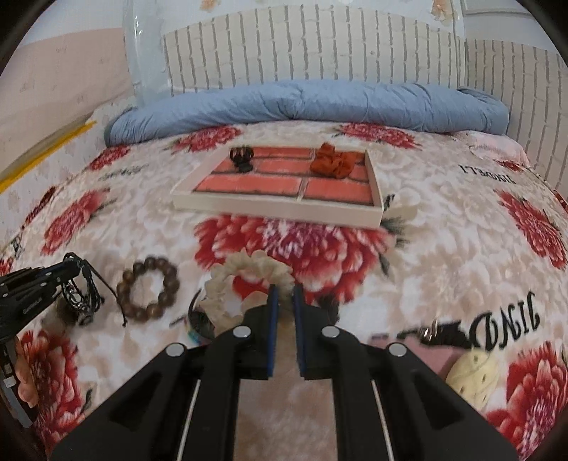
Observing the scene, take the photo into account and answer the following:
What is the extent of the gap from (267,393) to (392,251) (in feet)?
0.71

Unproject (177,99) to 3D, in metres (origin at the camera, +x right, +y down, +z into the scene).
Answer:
(-0.503, -0.624, 0.796)

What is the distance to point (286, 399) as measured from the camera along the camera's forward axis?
0.447 feet

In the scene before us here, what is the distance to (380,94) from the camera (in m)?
0.67

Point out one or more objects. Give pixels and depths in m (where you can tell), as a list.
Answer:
- cream beaded bracelet (249,269)
- orange scrunchie (332,163): 0.379 m

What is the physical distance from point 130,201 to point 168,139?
0.51 meters

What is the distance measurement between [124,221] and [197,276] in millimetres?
230

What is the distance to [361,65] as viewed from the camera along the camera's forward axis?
2.852ft

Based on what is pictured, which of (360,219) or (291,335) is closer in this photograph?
(291,335)

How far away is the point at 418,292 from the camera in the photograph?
20.4 centimetres

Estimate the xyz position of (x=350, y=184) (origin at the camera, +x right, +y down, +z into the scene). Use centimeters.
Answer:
(11.8, -8.5, 37.1)

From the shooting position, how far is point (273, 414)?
4.98 inches

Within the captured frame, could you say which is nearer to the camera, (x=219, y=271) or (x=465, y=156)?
(x=219, y=271)

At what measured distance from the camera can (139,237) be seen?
11.57 inches

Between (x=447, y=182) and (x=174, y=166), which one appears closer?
(x=447, y=182)

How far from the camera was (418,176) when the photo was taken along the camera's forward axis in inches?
15.10

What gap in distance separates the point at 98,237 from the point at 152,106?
863 millimetres

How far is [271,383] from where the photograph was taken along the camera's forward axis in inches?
5.85
